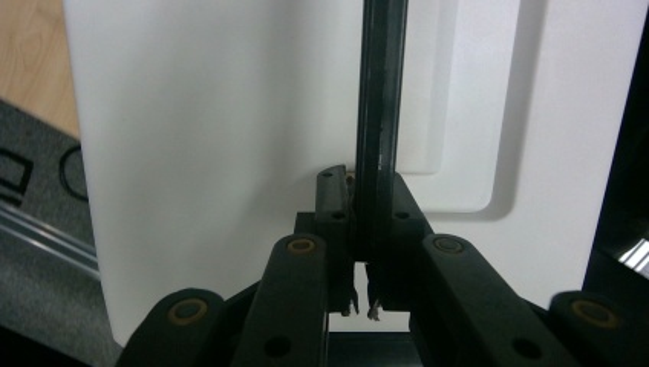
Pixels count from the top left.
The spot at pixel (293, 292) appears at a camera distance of 61 millimetres.
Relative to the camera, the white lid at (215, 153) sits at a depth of 164 millimetres.
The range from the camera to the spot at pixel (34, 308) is 1026 millimetres.
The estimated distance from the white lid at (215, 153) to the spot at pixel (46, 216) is 1099 millimetres.
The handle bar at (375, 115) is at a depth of 76 millimetres.
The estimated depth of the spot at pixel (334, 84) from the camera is 157 millimetres.
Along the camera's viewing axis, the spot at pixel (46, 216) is 958 millimetres out.
